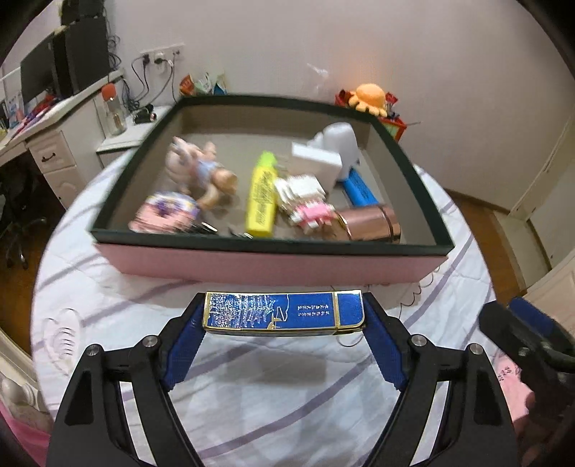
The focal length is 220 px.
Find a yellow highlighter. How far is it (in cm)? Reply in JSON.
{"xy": [262, 195], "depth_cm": 20.0}
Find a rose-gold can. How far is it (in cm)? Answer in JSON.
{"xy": [370, 223], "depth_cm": 15.6}
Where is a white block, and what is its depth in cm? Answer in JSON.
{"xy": [316, 161], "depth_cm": 20.1}
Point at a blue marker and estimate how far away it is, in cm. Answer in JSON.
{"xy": [359, 190], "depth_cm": 22.1}
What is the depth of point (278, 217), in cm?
20.4
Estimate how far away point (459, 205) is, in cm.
150.1
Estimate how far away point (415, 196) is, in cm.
19.5
